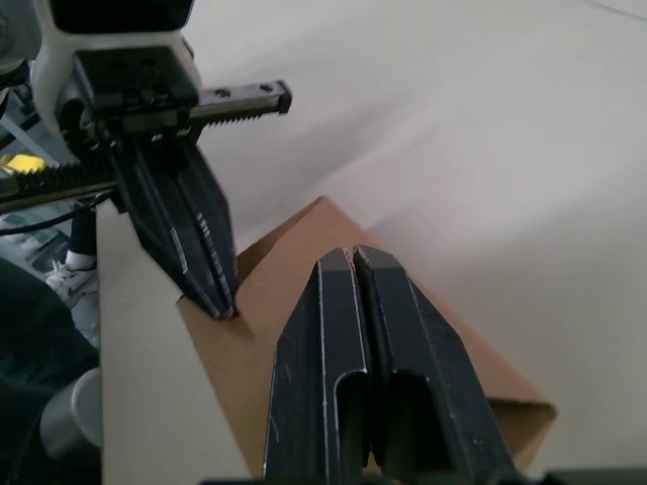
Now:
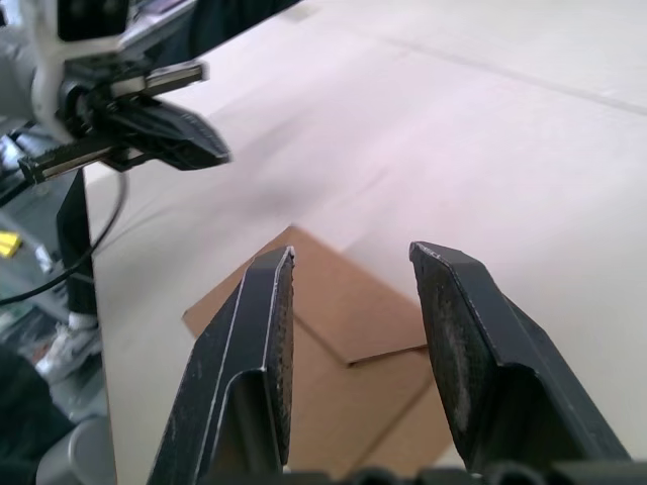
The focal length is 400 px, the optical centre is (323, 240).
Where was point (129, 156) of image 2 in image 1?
moved
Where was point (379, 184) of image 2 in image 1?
[419, 147]
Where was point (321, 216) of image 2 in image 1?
[346, 182]
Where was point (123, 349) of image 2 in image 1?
[119, 312]
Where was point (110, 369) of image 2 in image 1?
[105, 333]
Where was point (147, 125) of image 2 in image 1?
moved
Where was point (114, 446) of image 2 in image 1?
[103, 420]
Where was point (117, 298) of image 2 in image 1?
[116, 254]
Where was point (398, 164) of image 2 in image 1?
[445, 123]
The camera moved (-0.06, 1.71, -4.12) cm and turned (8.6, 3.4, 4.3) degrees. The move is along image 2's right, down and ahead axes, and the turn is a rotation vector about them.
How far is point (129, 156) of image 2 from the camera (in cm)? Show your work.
In image 1: it moved, so can't triangulate
Depth ≈ 23.6 cm
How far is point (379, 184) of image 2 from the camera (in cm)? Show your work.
In image 1: (419, 147)
Lens distortion: small
Corrected for the turn = (419, 147) rotated by (-8.6, -3.4, -4.3) degrees = (387, 204)
Parallax in y = 204 - 184 = 20 px
Pixels from centre = 204 - 240 = -36 px
Depth = (focal length · move down - pixels from centre · move ahead) / parallax = (400 · 1.71 - (-36) · (-4.12)) / 20 = (684 - 148.32) / 20 = 535.68 / 20 = 26.8 cm
